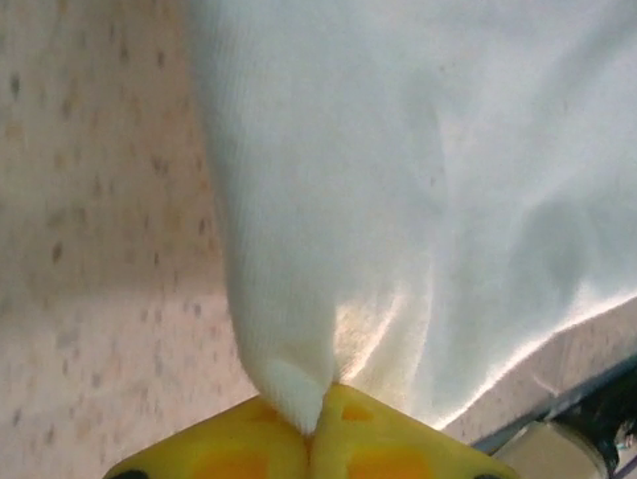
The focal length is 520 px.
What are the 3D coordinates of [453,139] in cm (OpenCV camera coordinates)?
(3.9, -2.9, 14.8)

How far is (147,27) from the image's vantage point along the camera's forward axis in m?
0.091

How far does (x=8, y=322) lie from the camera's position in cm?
9.7

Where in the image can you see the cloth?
[434, 150]

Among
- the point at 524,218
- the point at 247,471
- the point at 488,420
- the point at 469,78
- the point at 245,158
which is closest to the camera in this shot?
the point at 247,471

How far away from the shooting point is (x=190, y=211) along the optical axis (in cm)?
11.2

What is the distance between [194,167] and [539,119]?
120 mm

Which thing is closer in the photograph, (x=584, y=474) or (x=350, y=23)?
(x=350, y=23)

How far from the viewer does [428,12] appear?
0.413 ft

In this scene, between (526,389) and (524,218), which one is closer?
(524,218)

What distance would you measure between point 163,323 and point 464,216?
3.78 inches

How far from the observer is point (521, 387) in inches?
10.77

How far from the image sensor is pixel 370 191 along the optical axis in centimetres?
12.5

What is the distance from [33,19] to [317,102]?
0.178ft

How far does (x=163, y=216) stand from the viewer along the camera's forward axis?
4.26 inches

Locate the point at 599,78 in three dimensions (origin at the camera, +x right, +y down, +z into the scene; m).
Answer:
(0.100, -0.057, 0.184)

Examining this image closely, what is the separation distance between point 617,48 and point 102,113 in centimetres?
17.7

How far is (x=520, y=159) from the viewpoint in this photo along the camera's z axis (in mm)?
172
